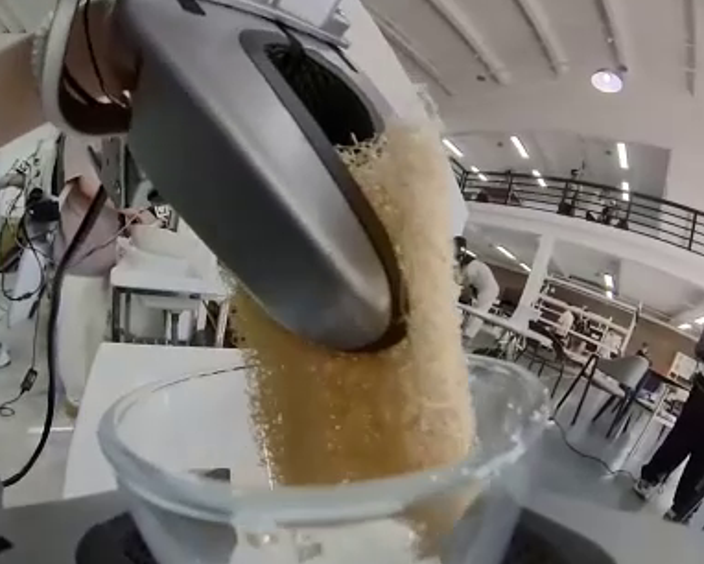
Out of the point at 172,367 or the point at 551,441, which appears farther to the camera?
the point at 551,441

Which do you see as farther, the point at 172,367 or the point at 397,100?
the point at 397,100

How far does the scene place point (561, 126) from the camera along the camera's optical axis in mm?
4947

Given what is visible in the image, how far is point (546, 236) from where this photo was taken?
16.260 feet

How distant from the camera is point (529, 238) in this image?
5.469 meters

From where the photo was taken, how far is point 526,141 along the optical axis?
6112 mm

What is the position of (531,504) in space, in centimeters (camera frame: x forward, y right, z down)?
(86.3, 81.4, 92.6)

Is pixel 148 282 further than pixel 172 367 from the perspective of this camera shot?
Yes

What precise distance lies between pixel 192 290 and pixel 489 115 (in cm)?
758.8

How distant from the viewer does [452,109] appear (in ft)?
21.989

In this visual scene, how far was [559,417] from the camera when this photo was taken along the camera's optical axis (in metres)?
1.900

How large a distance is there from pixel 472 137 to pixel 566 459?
25.668 ft

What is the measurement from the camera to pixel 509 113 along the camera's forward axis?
18.778ft

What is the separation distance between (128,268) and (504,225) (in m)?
6.377

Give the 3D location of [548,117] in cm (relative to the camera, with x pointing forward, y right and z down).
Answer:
(511.8, 417.9, -369.7)

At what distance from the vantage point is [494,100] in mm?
5866

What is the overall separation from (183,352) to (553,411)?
9.054ft
